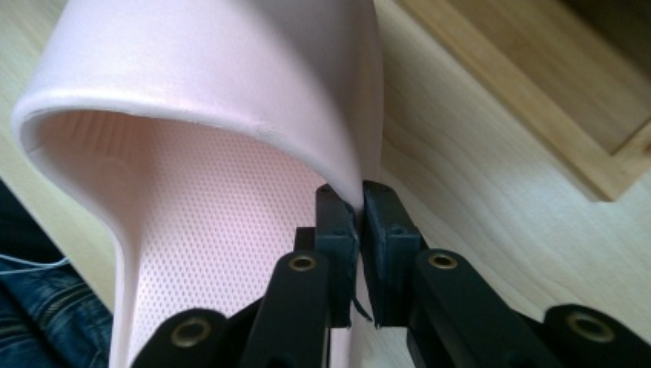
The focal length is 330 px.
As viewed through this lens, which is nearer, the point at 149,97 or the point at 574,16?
the point at 149,97

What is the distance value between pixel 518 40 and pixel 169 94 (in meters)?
0.24

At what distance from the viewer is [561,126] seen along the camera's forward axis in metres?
0.22

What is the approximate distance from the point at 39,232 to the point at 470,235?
34.5cm

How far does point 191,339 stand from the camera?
0.05m

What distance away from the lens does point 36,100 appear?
7.7 cm

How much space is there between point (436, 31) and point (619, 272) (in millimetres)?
200

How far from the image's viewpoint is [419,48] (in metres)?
0.23

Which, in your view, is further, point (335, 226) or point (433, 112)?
point (433, 112)

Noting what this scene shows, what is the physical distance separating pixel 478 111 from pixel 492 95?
0.55 inches

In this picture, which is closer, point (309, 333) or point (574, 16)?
point (309, 333)

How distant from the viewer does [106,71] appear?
75 mm

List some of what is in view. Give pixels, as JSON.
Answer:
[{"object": "strap", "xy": [231, 85]}]

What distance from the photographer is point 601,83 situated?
221 mm

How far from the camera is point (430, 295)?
0.06 m

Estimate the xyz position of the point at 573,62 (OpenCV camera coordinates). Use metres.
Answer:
(0.167, -0.082, 0.223)

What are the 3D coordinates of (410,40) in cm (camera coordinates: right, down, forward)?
(6.0, -10.1, 23.3)

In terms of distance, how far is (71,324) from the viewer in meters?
0.26
